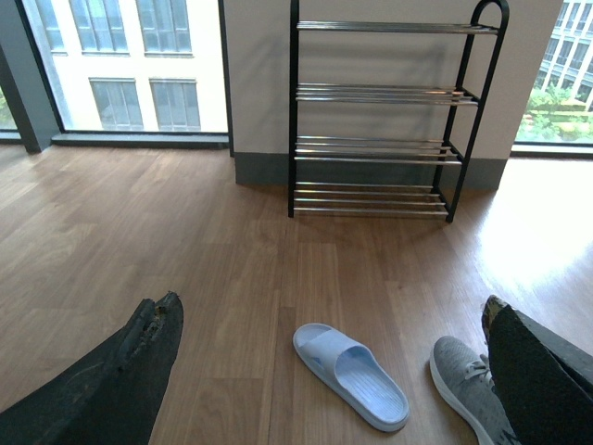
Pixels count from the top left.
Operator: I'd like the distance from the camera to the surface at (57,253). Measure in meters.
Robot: Approximately 0.959m
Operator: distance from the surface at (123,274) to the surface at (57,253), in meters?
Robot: Approximately 0.222m
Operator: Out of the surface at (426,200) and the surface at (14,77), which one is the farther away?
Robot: The surface at (14,77)
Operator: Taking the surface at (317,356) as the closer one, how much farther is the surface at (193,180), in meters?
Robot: Approximately 0.683m
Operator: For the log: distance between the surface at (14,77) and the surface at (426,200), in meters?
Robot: Approximately 1.595m
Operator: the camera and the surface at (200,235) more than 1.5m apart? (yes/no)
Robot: No
